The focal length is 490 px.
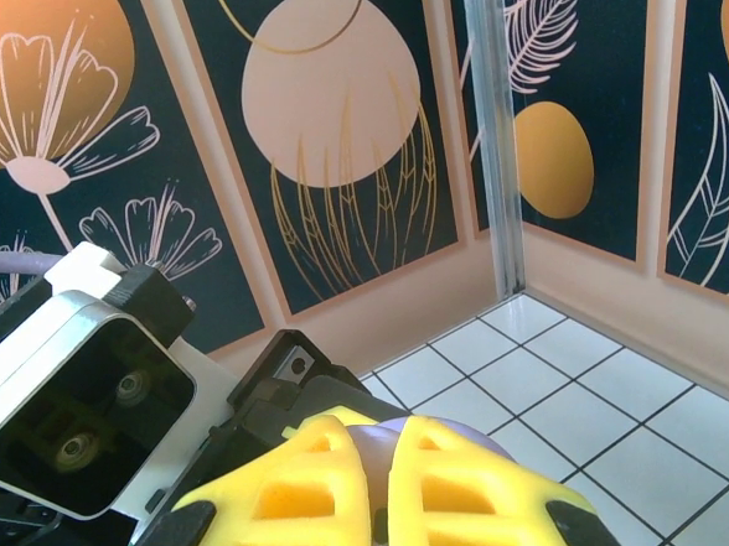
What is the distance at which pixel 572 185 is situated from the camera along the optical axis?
700 mm

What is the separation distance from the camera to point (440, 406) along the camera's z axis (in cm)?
66.2

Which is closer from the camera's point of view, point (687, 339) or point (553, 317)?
point (687, 339)

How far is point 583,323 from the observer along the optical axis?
2.444 ft

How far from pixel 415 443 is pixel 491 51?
741mm

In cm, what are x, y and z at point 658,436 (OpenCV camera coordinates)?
(33.2, 18.5, 54.6)

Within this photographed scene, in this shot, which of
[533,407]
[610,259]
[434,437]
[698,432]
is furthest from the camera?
[610,259]

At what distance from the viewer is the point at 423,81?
0.702 meters

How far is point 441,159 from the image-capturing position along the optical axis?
76.2 cm

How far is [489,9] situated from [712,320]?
504 mm

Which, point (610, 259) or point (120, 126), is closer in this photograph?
point (120, 126)

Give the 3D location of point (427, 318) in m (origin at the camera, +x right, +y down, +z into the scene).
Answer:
(0.109, 0.080, 0.858)

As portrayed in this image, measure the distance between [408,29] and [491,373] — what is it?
493 millimetres

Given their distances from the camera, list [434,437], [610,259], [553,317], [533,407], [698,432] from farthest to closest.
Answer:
[553,317] → [610,259] → [533,407] → [698,432] → [434,437]

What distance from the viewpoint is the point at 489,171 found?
79.9 centimetres

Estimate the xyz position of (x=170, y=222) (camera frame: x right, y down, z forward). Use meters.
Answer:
(-0.244, -0.064, 0.616)

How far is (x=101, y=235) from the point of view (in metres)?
0.585

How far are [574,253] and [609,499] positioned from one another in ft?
1.230

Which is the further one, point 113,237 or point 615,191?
point 615,191

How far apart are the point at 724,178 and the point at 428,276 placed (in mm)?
435

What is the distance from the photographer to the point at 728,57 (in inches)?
18.10

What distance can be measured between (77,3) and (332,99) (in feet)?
0.986

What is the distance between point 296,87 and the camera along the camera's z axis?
628 millimetres
